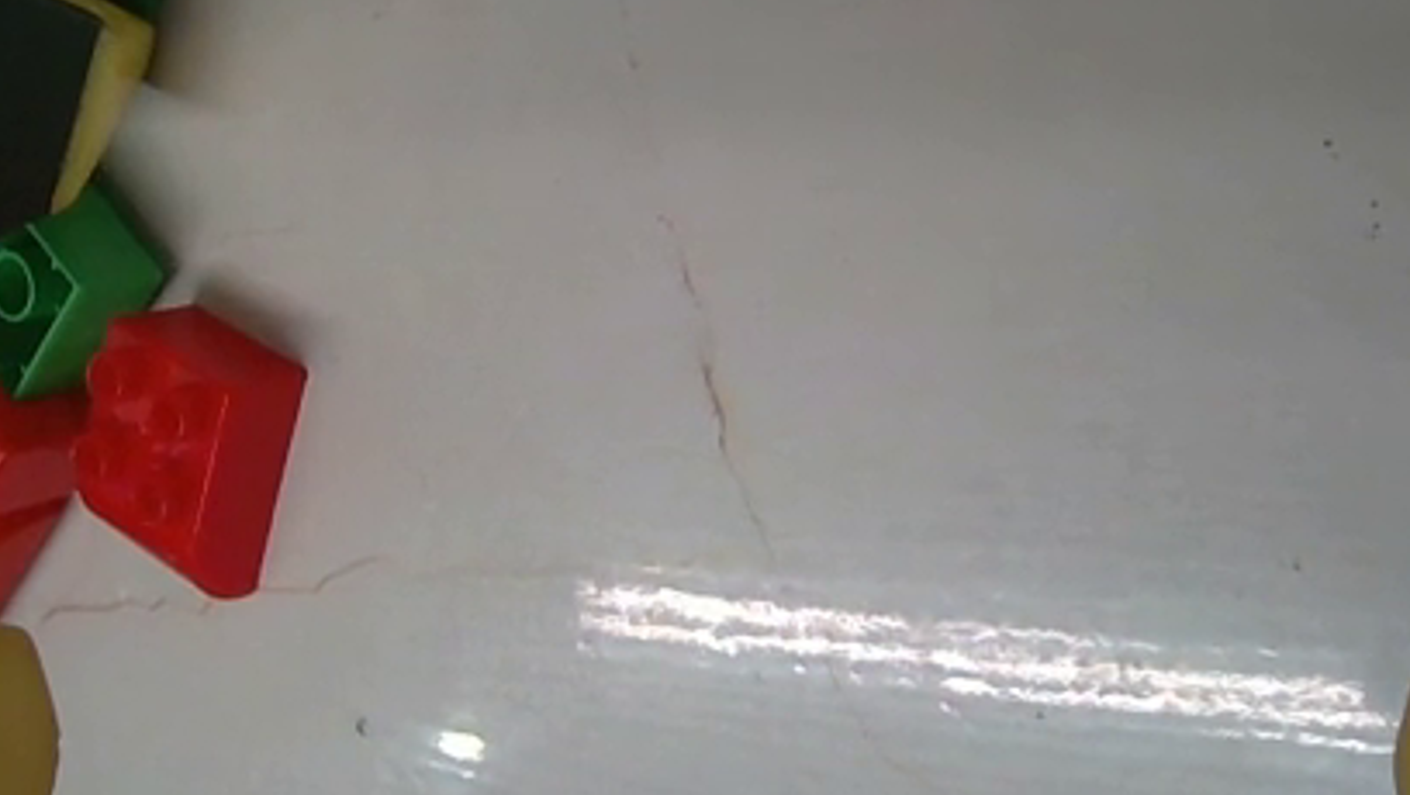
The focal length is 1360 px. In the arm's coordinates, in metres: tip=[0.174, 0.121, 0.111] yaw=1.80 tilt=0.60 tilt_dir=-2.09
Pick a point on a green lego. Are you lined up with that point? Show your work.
Green lego: at (36, 298)
Going straight down, the gripper lands at: (1059, 419)
Error right in the image ≈ -0.179 m
Error up in the image ≈ 0.008 m
Image right, in the arm's axes = (cos(yaw), sin(yaw)) = (cos(1.80), sin(1.80)) = (-0.227, 0.974)
Image up, in the arm's axes = (-sin(yaw), cos(yaw)) = (-0.974, -0.227)
Move = error right * image right + error up * image up = -0.179 * (-0.227, 0.974) + 0.008 * (-0.974, -0.227) = (0.033, -0.176) m
Target = tip + move = (0.174, 0.121) + (0.033, -0.176) = (0.207, -0.055) m
Length of the move = sqrt(0.033^2 + (-0.176)^2) = 0.179 m
Lined up (within 0.02 m)? 0.179 >= 0.02, so no
